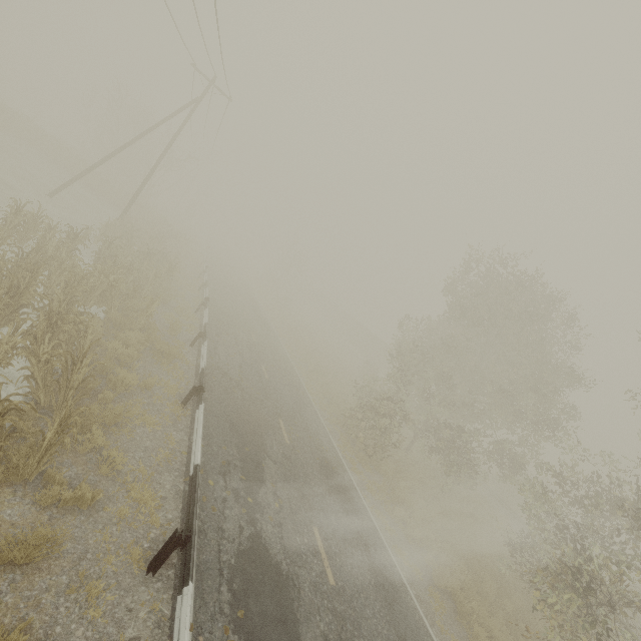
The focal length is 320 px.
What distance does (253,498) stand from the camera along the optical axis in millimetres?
8422

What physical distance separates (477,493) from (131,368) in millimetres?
27563

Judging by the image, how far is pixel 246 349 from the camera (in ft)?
61.6

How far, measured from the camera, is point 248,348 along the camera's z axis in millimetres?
19188

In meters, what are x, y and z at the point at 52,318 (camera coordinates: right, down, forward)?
(-6.43, -0.04, 7.69)

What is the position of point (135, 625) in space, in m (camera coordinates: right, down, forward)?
(-2.74, 4.53, 4.76)

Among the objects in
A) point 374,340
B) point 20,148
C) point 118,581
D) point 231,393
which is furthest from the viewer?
point 374,340

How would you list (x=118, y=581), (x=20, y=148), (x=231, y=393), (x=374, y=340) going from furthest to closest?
1. (x=374, y=340)
2. (x=20, y=148)
3. (x=231, y=393)
4. (x=118, y=581)

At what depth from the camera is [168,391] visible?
10336 millimetres

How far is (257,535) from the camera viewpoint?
7453mm

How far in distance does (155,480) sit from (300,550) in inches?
153

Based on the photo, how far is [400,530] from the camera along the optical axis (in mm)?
12922

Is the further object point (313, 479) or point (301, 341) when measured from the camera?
point (301, 341)

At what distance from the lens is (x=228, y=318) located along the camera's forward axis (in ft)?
71.8

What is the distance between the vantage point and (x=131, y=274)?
588 inches

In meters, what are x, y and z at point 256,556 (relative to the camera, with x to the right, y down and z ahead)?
(-1.38, 5.11, 6.94)

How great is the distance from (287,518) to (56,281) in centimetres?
1067

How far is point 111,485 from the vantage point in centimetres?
640

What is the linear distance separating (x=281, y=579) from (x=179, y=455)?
3.76 m

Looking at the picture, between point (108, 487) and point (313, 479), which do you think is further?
point (313, 479)

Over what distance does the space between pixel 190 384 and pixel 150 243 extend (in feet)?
47.7

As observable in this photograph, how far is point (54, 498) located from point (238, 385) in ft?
27.9

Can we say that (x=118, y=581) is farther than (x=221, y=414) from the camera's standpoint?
No
